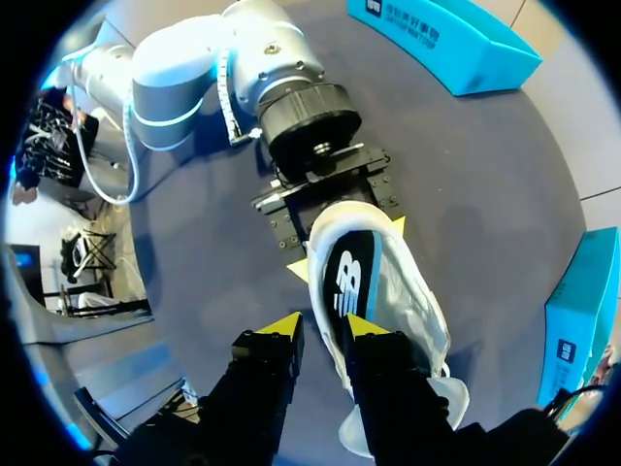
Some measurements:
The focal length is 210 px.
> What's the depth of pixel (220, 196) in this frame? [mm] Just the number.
251
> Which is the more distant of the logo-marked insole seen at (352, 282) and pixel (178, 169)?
pixel (178, 169)
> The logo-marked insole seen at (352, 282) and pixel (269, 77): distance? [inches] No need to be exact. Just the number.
7
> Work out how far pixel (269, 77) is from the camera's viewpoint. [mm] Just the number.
134
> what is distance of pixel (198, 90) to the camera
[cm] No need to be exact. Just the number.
15
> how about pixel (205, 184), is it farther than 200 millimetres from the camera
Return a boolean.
true
